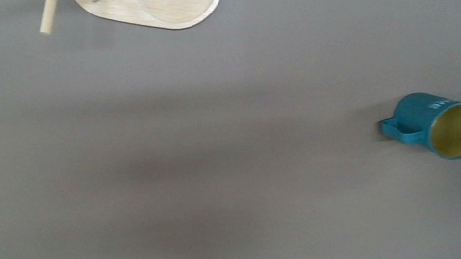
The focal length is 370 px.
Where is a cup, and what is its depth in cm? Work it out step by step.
Pixel: (453, 131)
Opposite edges: (426, 148), (443, 97)
Apparent size = √((443 − 426)² + (148 − 97)²) = 54 px
Physical size ≈ 7.4 cm
Depth = focal length × physical size / apparent size = 370 × 7.4 / 54 = 50.7 cm
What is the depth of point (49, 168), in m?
0.578
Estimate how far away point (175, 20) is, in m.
0.524
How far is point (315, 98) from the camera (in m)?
0.572
